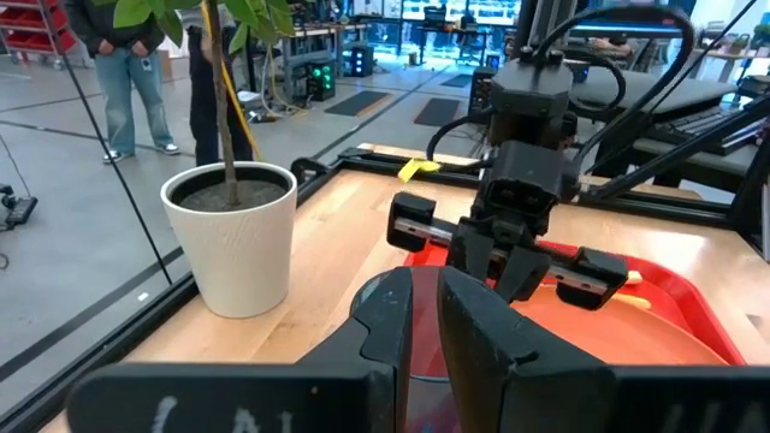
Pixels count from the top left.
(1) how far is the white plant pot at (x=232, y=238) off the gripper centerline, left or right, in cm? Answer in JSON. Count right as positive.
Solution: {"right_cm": -15.6}
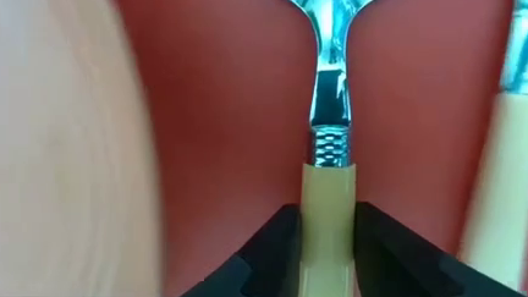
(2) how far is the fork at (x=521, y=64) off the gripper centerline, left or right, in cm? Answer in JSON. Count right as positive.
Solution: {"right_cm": 4.7}
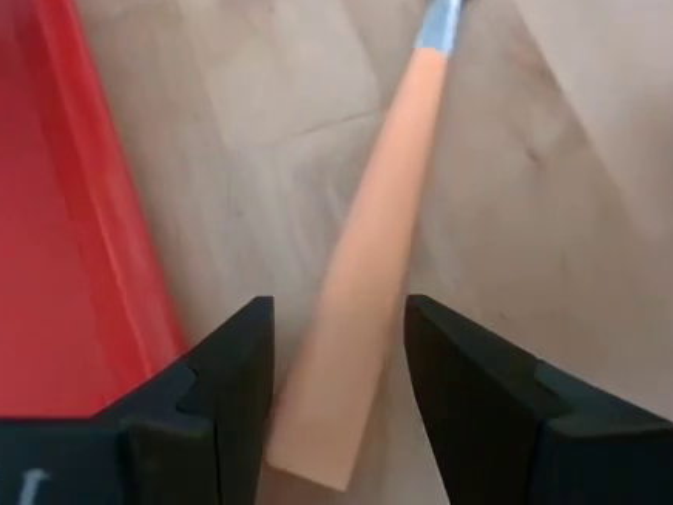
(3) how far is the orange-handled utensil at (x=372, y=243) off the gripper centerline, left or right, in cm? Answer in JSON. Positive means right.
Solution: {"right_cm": 0.9}
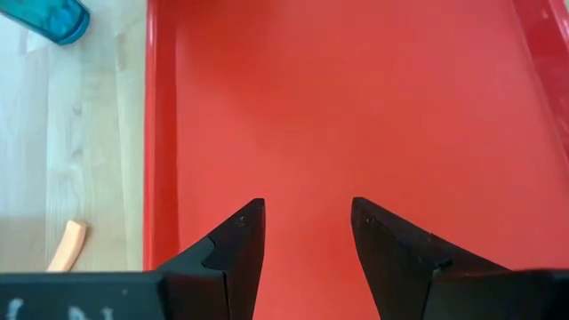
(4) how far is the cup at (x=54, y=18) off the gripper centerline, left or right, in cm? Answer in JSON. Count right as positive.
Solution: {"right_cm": -28.1}
